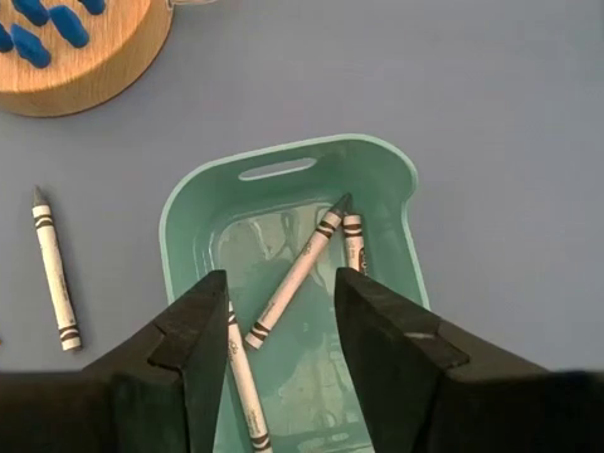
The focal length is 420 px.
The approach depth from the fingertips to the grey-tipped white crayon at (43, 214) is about 4.5 inches.
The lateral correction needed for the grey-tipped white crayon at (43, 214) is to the left.
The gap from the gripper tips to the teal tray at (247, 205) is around 4.4 inches.
